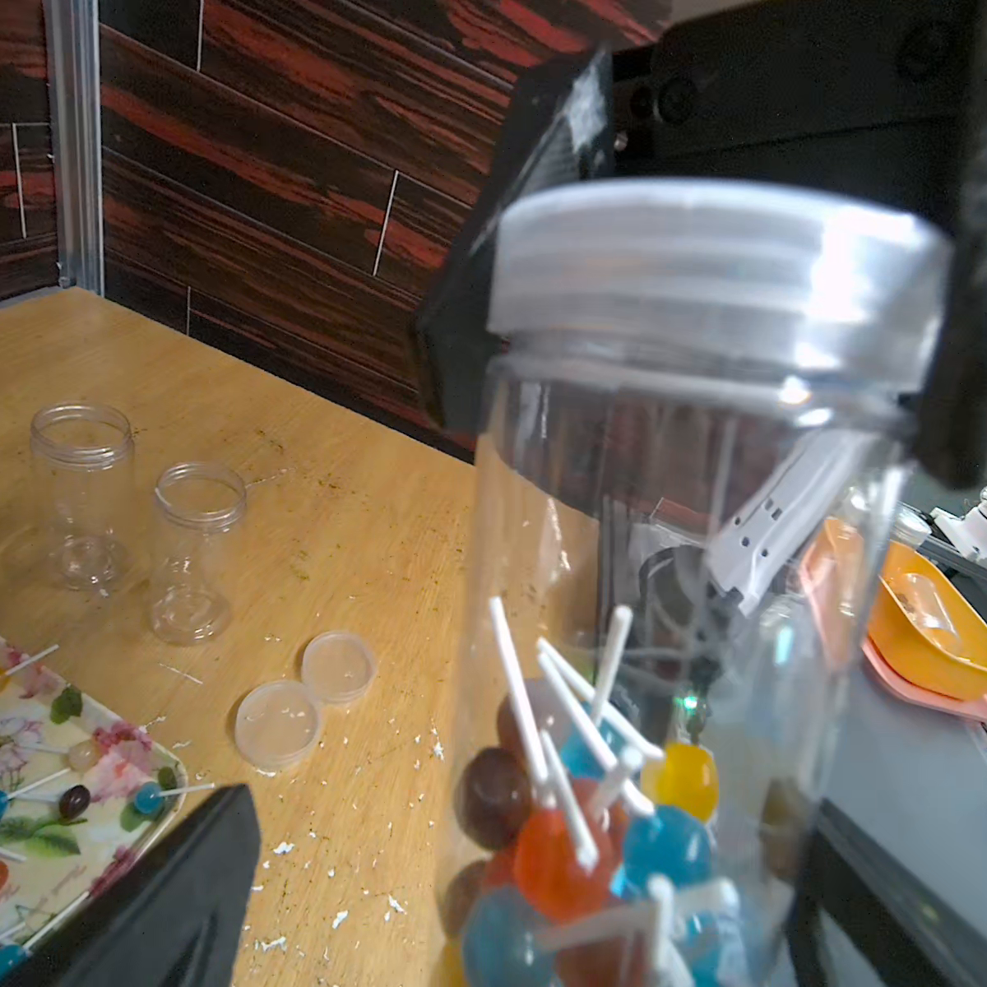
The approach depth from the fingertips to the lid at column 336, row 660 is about 271mm.
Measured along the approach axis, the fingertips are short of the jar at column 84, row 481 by 256mm.
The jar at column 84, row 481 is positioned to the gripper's left.
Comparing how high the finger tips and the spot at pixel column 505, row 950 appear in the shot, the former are higher.
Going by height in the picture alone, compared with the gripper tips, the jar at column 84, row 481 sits higher.
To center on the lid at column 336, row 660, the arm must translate left.
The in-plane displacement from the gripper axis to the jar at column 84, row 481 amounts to 265mm left and 61mm down.
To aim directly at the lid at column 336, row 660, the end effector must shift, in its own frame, down.
